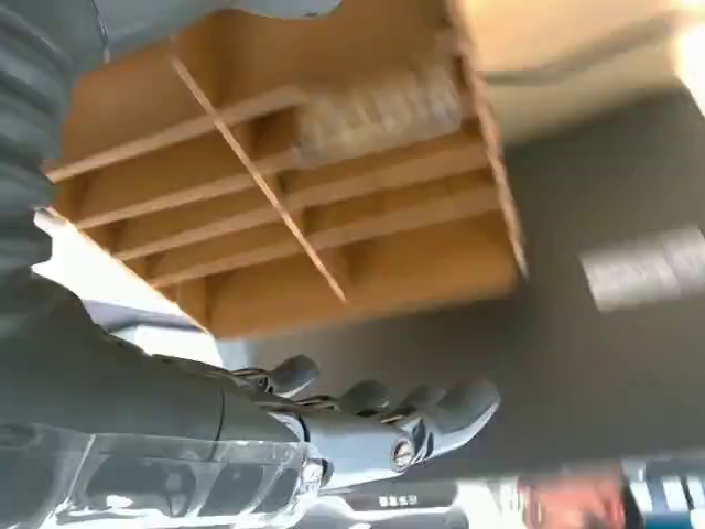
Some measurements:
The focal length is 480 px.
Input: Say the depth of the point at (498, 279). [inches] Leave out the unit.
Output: 10.7
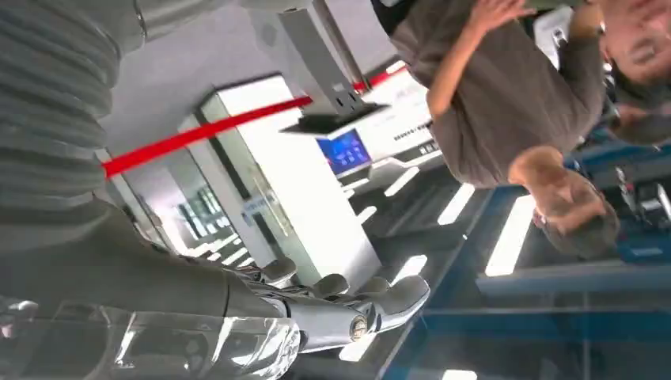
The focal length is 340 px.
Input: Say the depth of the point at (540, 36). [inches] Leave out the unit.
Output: 68.9
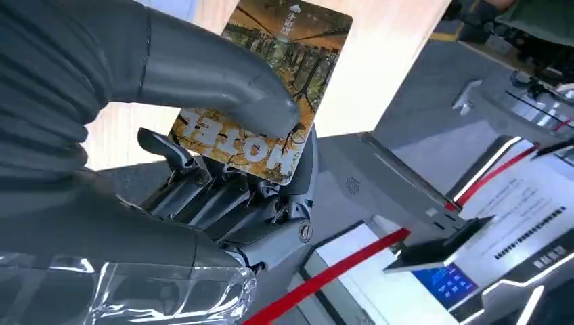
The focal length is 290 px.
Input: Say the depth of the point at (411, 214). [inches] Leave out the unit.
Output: 50.3
